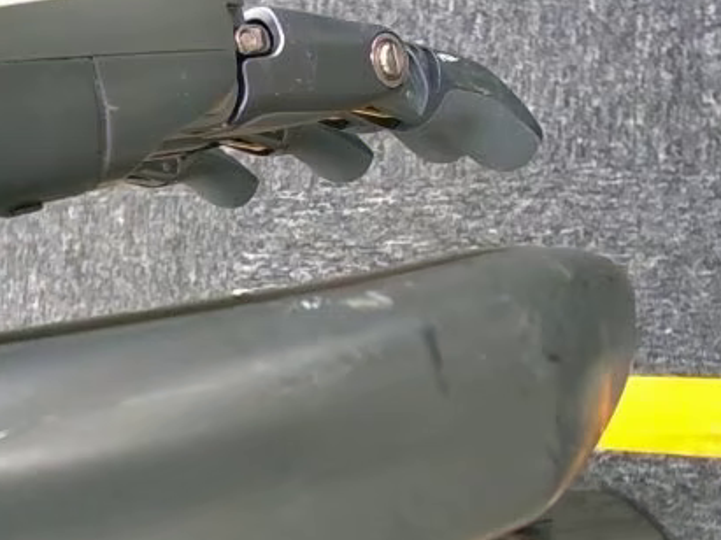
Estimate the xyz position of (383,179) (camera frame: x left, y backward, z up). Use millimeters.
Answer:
(-21, -753, 88)

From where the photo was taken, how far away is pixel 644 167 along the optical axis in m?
0.649

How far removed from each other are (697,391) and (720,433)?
0.117ft

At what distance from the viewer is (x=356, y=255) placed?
0.757 metres

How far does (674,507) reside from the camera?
591 mm

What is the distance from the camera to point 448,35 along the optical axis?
0.745m

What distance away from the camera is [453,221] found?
0.716 m

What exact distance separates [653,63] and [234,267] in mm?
450

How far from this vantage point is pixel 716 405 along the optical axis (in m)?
0.593

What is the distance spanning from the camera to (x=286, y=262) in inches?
31.12

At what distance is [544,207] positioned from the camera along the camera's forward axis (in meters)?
0.679

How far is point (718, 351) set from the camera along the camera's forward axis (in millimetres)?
603

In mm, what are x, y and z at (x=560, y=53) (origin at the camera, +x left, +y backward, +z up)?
(-178, -694, 193)

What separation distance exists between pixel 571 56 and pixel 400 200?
0.199 m

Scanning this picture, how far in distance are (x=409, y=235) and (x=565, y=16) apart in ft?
0.790

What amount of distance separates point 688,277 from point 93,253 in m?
0.652

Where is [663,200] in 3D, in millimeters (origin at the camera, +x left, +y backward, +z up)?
(-250, -638, 57)
